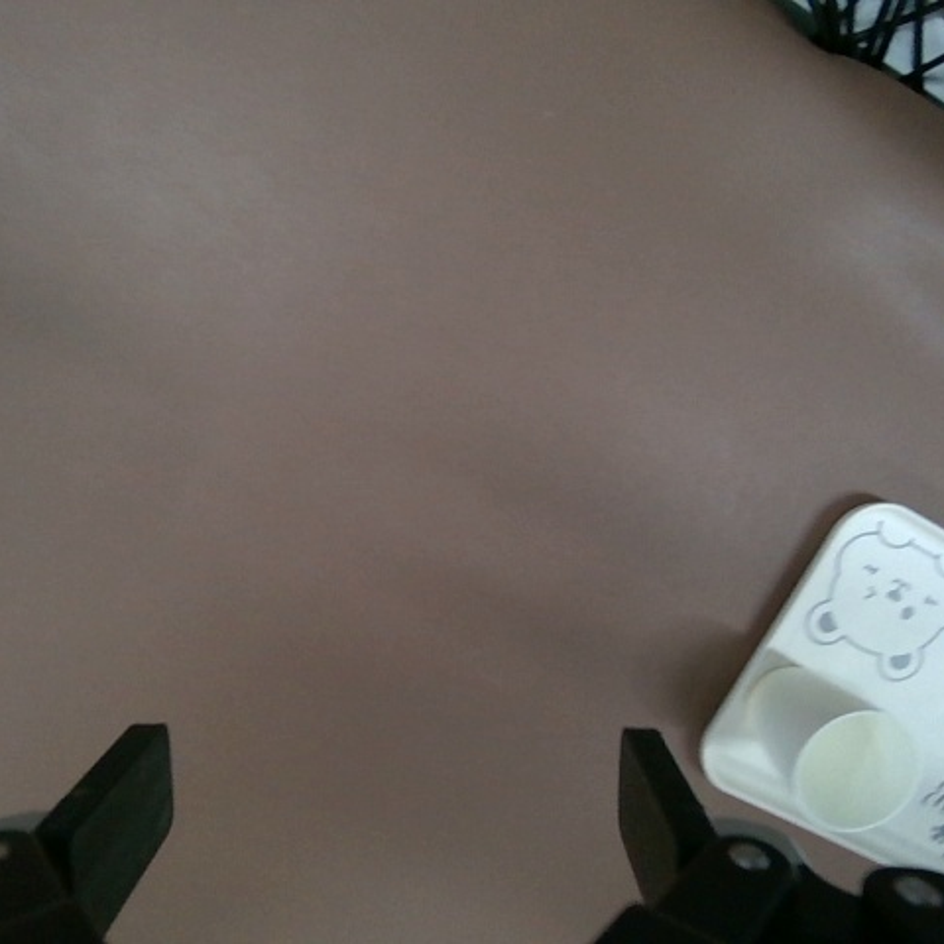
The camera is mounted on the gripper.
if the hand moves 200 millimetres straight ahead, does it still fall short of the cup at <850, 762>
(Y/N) Y
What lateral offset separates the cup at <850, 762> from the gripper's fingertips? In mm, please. In the left-right direction, the cup at <850, 762> is displaced from the claw by 241 millimetres to the right.
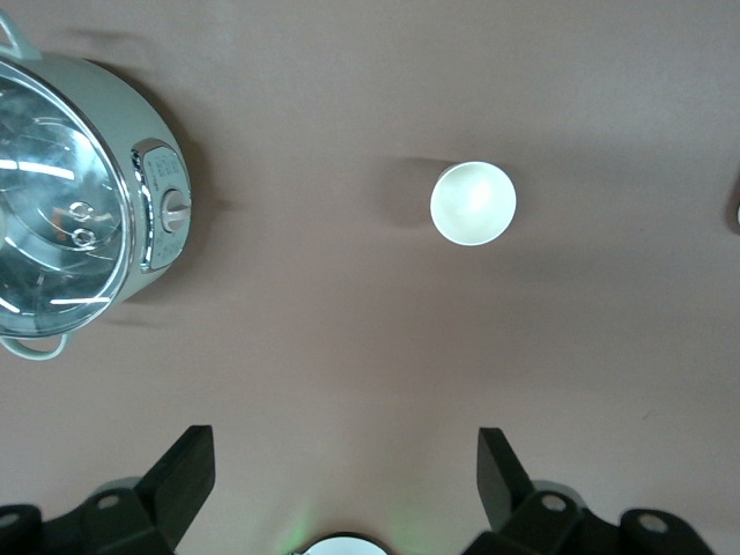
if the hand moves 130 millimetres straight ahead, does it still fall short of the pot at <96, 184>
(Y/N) Y
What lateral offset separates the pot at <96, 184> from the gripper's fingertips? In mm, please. In the left-right direction, the pot at <96, 184> is displaced from the claw by 267 millimetres to the left.
